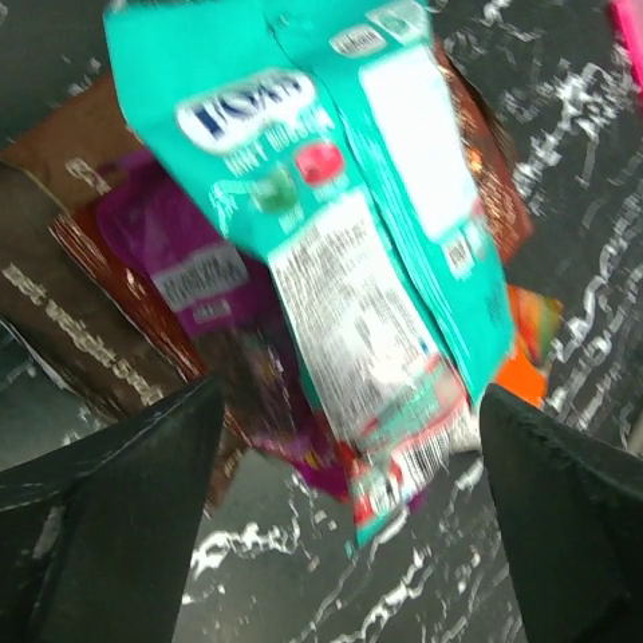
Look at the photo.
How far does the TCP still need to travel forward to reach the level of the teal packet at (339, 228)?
1.4 inches
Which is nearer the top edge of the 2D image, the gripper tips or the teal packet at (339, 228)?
the teal packet at (339, 228)
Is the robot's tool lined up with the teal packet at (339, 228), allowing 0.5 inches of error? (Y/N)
N
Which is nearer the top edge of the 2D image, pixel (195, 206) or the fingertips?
pixel (195, 206)
